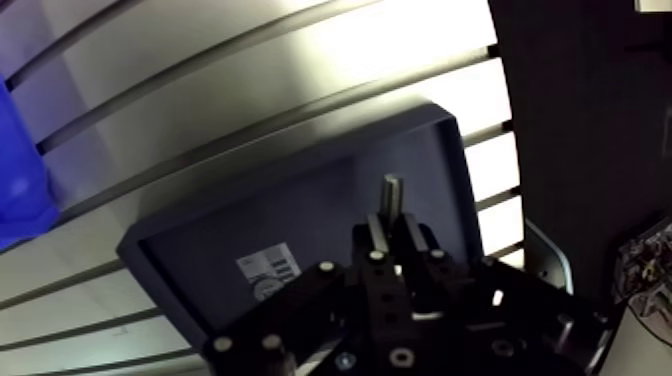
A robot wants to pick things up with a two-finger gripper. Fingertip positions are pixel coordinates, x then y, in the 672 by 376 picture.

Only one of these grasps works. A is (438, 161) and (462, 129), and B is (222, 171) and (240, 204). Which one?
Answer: B

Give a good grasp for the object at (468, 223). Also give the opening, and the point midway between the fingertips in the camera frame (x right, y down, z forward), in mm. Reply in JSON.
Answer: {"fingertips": [[260, 151], [279, 192]], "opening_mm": 27, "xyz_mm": [-29, -11, 215]}

